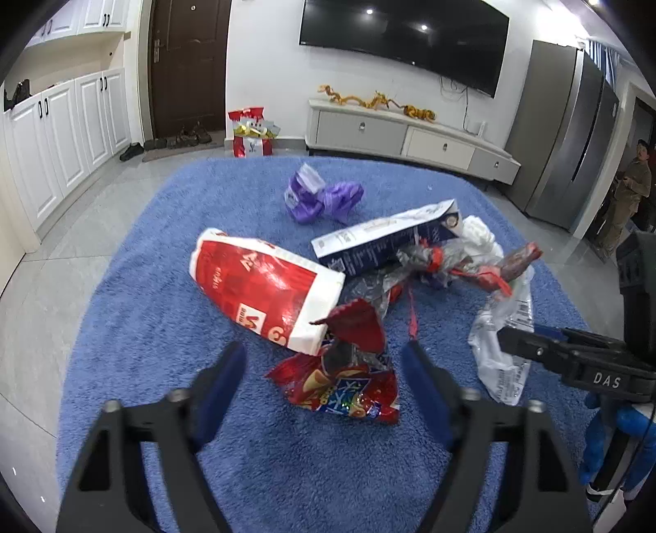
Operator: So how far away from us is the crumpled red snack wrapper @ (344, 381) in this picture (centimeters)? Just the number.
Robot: 12.0
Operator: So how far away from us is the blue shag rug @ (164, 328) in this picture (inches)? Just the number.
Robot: 6.4
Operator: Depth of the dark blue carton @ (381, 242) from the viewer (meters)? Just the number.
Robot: 0.196
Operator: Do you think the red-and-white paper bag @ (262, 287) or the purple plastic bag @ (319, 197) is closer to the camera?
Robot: red-and-white paper bag
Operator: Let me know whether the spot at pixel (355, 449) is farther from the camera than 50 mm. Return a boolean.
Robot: True
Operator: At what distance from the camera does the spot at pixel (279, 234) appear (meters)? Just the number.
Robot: 0.251
